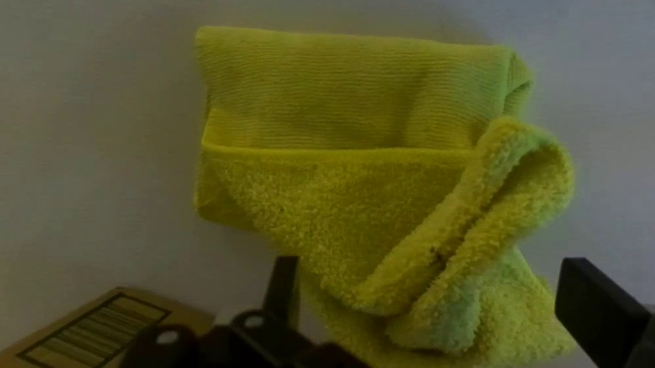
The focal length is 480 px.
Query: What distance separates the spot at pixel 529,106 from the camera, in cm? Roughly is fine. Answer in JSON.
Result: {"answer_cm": 23}
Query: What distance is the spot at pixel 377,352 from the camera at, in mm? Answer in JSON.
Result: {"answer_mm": 215}
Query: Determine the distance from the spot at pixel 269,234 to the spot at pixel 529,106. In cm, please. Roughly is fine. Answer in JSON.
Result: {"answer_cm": 14}
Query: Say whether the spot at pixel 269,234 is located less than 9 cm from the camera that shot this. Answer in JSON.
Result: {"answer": false}
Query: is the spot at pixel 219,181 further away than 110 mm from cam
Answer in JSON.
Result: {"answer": true}
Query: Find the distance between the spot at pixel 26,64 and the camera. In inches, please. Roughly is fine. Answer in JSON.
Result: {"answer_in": 12}
